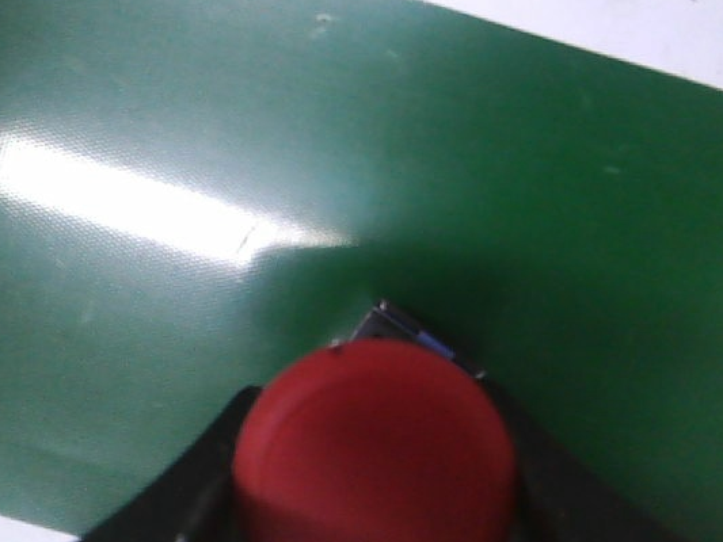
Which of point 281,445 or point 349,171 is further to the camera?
point 349,171

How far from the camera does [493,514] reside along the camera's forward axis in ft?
0.277

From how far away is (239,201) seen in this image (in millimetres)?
164

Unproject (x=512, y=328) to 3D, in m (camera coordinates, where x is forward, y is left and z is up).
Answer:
(0.167, -0.038, -0.014)

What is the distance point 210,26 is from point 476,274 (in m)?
0.090

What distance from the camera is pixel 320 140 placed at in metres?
0.165

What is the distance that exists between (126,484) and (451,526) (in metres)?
0.107

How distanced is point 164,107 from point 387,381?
106 millimetres

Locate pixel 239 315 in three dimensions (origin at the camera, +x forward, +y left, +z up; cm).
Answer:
(16.4, 3.0, -1.1)

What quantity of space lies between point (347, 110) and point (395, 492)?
0.106 metres

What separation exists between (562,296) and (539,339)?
0.040ft

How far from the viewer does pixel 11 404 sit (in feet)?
0.531

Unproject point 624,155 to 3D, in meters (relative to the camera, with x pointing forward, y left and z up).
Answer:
(0.167, -0.066, 0.029)

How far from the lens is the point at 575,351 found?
0.167m

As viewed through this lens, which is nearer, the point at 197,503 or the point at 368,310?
the point at 197,503

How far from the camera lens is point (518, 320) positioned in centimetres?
16.7

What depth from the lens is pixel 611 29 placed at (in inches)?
9.39

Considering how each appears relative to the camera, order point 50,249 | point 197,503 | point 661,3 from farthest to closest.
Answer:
point 661,3 → point 50,249 → point 197,503

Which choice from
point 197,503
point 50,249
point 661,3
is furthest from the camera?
point 661,3

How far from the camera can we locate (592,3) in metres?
0.239

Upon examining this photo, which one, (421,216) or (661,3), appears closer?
(421,216)

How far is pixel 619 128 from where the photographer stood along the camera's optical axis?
0.167m

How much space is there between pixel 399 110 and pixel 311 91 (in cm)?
2.2
